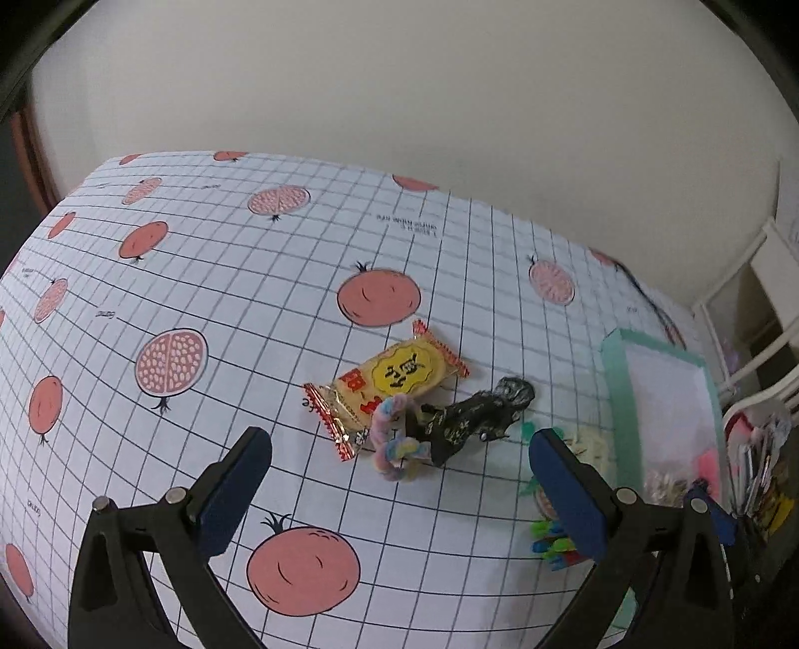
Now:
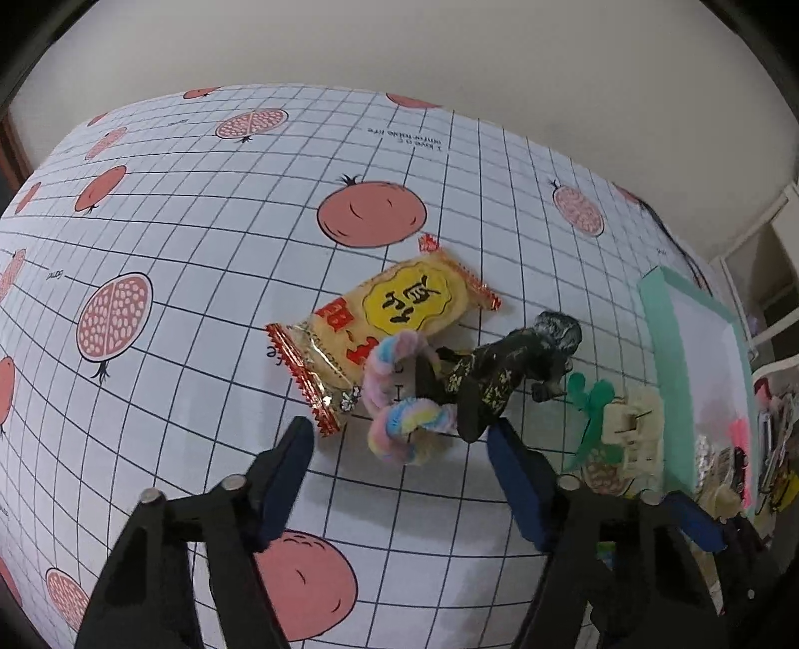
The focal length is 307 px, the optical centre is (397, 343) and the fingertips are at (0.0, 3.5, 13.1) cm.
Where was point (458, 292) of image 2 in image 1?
[438, 366]
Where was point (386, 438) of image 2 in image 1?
[385, 463]
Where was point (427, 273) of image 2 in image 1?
[417, 352]
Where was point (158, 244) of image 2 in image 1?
[208, 308]
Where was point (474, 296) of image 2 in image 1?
[451, 368]
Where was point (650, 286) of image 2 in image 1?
[610, 346]
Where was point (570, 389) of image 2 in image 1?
[523, 434]
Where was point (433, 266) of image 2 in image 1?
[421, 346]
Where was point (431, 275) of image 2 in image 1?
[419, 353]
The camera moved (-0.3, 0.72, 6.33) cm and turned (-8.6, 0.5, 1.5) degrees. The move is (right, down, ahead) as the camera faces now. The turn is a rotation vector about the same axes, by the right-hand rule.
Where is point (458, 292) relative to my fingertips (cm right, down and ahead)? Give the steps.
In image 1: (438, 366)
Lens distortion: small
With the camera's turn undone = (438, 366) rotated by (8.6, -0.5, -1.5) degrees = (435, 319)
Parallax in y = 319 - 292 = 27 px
Pixels from centre = 319 - 343 = -24 px
Depth = (focal length * move down - pixels from centre * move ahead) / parallax = (307 * 0.72 - (-24) * 6.33) / 27 = (221.04 - (-151.92)) / 27 = 372.96 / 27 = 13.8 cm
Right of the camera = (x - centre x) * depth / focal length = (458 - 397) * 13.8 / 307 = 2.7 cm
Down from the camera = (y - centre y) * depth / focal length = (292 - 343) * 13.8 / 307 = -2.3 cm
From the fingertips = (right, down, depth) - fingertips = (2.7, -2.3, 13.8) - (0.0, 3.5, 13.1) = (2.7, -5.8, 0.7) cm
Would closing now pinch that exact spot? no
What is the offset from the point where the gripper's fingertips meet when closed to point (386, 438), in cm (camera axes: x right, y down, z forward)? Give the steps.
In image 1: (385, 463)
Lens distortion: too large to triangulate
Estimated depth ~ 10.3 cm
Right of the camera = (x - centre x) * depth / focal length = (386 - 397) * 10.3 / 307 = -0.4 cm
Down from the camera = (y - centre y) * depth / focal length = (438 - 343) * 10.3 / 307 = 3.2 cm
From the fingertips = (right, down, depth) - fingertips = (-0.4, 3.2, 10.3) - (0.0, 3.5, 13.1) = (-0.4, -0.3, -2.8) cm
Would closing now pinch that exact spot? maybe
